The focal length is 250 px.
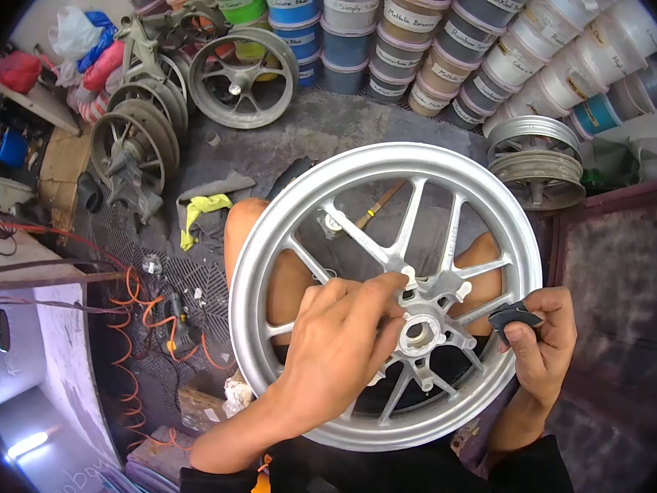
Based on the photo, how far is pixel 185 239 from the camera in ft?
2.492

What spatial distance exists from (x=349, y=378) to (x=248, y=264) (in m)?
0.140

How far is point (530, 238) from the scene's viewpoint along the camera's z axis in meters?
0.233

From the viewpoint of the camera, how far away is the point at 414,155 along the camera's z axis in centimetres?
23.3

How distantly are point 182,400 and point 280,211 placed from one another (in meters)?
0.750

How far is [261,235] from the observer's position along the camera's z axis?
0.231 m

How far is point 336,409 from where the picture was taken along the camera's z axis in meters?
0.161

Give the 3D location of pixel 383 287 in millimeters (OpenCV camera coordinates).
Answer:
(37, 28, 168)

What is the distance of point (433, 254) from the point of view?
790mm

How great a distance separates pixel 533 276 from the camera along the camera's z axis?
23.9 centimetres

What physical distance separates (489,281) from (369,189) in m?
0.542

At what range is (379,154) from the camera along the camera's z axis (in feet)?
0.755

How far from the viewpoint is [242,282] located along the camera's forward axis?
23.4 cm

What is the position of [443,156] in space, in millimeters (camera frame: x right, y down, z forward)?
(120, -93, 231)

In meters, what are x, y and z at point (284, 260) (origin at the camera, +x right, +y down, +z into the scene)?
(-0.056, 0.017, 0.316)
